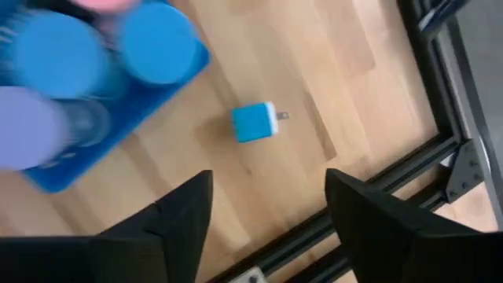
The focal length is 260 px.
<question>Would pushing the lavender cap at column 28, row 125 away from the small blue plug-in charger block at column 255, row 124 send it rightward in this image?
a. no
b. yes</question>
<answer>a. no</answer>
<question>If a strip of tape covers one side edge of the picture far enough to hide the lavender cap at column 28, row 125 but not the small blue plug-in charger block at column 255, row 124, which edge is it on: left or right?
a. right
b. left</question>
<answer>b. left</answer>
